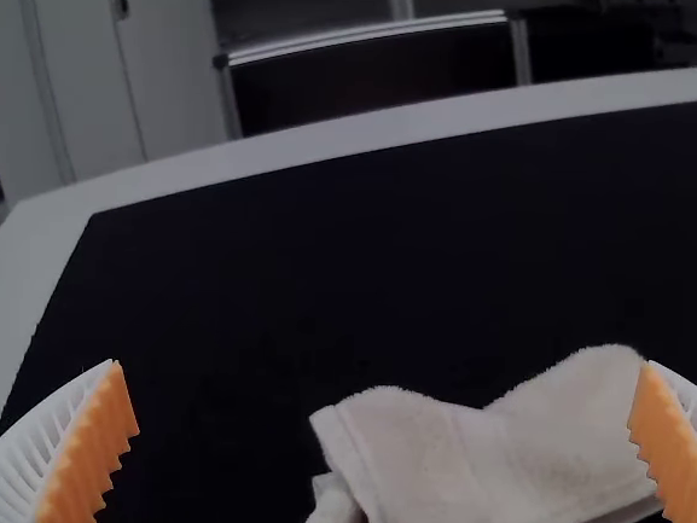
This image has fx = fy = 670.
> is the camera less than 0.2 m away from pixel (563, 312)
No.
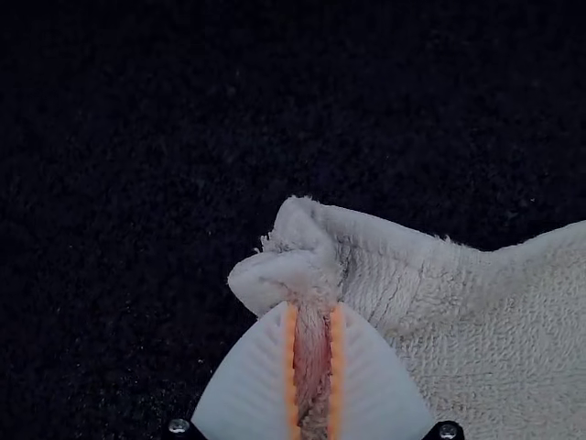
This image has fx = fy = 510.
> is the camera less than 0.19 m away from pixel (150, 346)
Yes.
